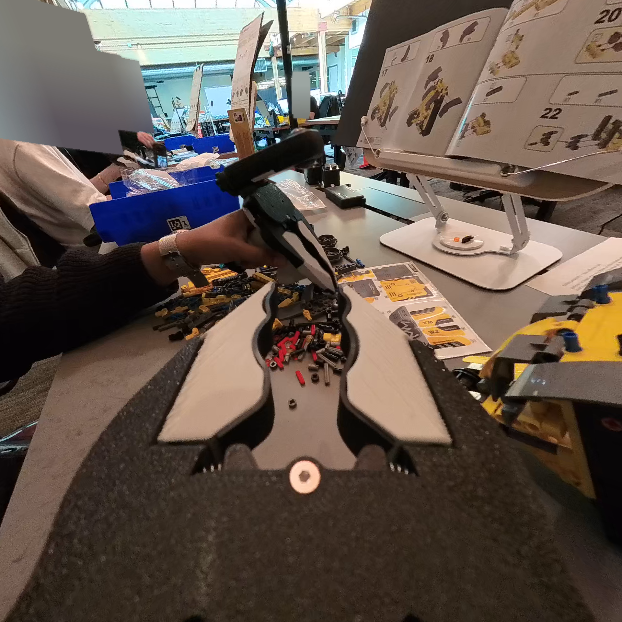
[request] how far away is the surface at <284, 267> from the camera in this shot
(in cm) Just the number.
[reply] 33
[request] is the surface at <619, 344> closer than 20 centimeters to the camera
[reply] Yep
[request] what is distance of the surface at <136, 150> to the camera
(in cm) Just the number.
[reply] 141
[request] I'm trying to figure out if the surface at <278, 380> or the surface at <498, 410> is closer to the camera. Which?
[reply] surface at <498, 410>
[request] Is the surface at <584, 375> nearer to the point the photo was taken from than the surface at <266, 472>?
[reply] Nope
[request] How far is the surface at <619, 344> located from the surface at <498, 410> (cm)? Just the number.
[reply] 8
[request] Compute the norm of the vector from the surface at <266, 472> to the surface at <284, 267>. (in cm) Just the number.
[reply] 29
